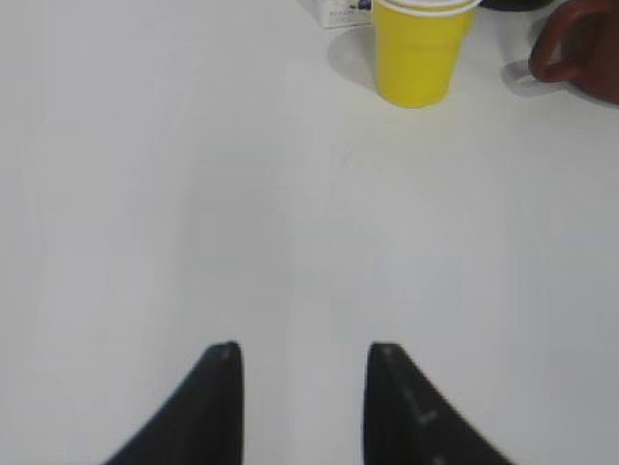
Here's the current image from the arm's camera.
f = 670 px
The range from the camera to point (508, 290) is 34.7 cm.
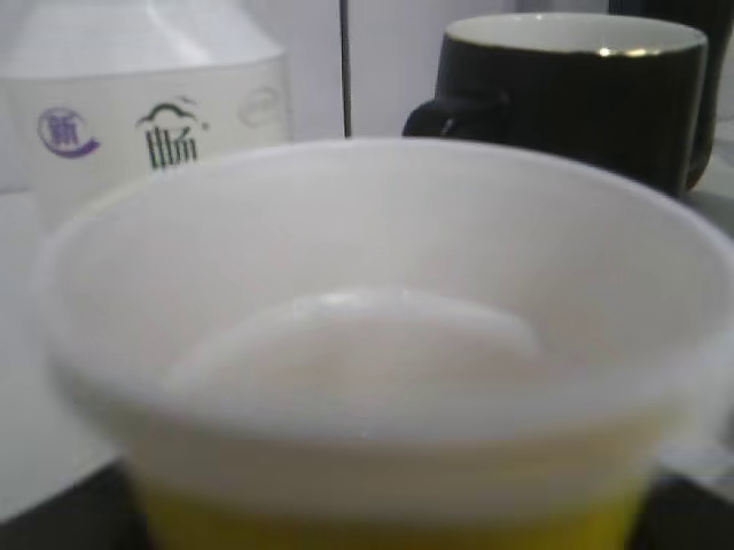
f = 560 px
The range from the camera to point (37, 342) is 18.2 cm.
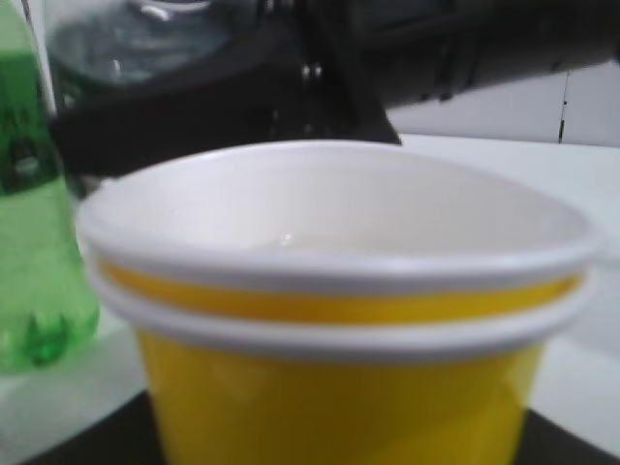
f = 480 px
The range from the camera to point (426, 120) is 65.3 cm.
